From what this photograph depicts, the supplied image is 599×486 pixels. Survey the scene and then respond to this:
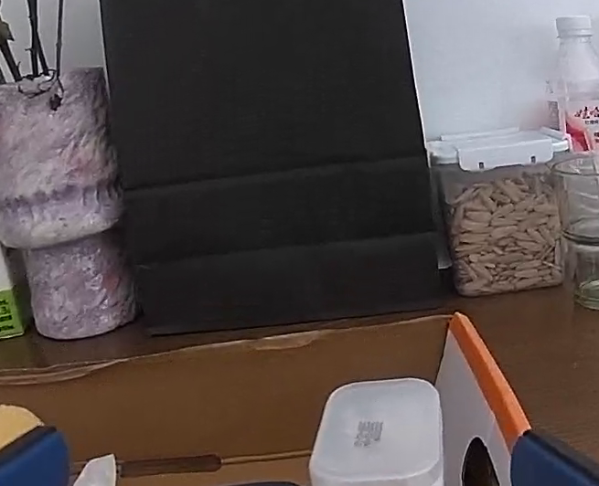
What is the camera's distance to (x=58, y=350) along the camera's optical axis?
0.585 metres

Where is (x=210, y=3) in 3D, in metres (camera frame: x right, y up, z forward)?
(-0.071, 0.194, 0.523)

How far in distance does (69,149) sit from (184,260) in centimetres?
13.9

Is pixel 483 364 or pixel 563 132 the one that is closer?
pixel 483 364

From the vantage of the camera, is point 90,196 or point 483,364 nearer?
point 483,364

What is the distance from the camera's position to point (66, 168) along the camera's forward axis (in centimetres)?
55.4

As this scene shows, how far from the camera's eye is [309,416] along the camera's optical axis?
0.346 meters

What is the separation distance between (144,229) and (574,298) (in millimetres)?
355

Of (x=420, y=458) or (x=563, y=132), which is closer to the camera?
(x=420, y=458)

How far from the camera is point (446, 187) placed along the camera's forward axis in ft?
1.737

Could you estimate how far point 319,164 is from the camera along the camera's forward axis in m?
0.531

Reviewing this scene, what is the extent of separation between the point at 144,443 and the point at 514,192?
340 mm

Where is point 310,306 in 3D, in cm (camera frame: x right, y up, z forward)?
(0.9, -5.2, 55.7)

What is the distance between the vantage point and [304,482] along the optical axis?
32.7cm

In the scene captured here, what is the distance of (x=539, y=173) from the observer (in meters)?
0.516

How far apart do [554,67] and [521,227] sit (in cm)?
17.6

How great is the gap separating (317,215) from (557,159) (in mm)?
198

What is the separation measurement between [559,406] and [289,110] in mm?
301

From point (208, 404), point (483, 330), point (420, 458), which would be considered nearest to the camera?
point (420, 458)

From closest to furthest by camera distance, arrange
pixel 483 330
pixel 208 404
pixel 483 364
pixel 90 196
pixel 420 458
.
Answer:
pixel 420 458
pixel 483 364
pixel 208 404
pixel 483 330
pixel 90 196

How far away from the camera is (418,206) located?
52.5 centimetres

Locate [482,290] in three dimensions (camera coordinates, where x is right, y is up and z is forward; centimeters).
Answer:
(15.1, -3.8, 54.8)

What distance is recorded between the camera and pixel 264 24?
518mm
